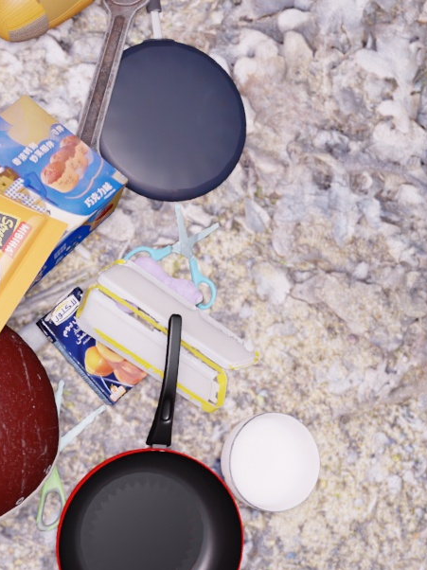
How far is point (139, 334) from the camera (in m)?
0.928
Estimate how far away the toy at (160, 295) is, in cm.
100.6
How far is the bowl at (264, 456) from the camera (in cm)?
100.4
